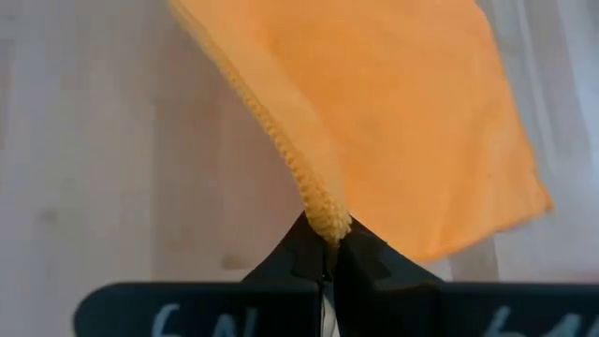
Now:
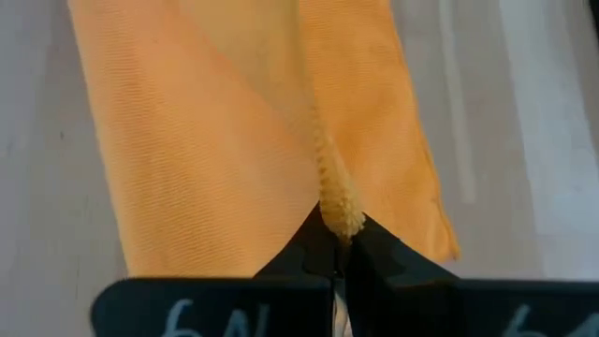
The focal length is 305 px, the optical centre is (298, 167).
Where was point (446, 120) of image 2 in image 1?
[541, 111]
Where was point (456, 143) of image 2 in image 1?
[550, 128]
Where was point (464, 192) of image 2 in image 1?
[559, 163]
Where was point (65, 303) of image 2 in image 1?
hidden
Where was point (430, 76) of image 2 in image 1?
[527, 78]
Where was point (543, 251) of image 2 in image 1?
out of view
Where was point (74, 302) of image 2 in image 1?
hidden
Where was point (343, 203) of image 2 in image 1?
moved
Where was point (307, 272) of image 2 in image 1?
on the gripper
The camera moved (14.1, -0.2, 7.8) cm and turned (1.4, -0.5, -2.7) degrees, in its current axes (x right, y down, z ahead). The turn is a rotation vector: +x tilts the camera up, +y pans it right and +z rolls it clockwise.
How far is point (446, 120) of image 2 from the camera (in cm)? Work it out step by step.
Same point in image 1: (541, 111)
Lens distortion: small
With the camera's turn undone = (541, 111) rotated by (-1.4, 0.5, 2.7) degrees = (547, 130)
Parallax in x = 547 − 446 = 101 px
Pixels from centre = 547 − 298 = 249 px
Depth = (focal length × move right − pixels from centre × move ahead) / parallax = (305 × 14.1 − 249 × 7.8) / 101 = (4300.5 − 1942.2) / 101 = 2358.3 / 101 = 23.3 cm
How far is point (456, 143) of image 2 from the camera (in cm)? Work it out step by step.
Same point in image 1: (550, 128)
Lens distortion: small
With the camera's turn undone = (550, 128) rotated by (-1.4, 0.5, 2.7) degrees = (555, 147)
Parallax in x = 555 − 456 = 99 px
Pixels from centre = 555 − 298 = 257 px
Depth = (focal length × move right − pixels from centre × move ahead) / parallax = (305 × 14.1 − 257 × 7.8) / 99 = (4300.5 − 2004.6) / 99 = 2295.9 / 99 = 23.2 cm
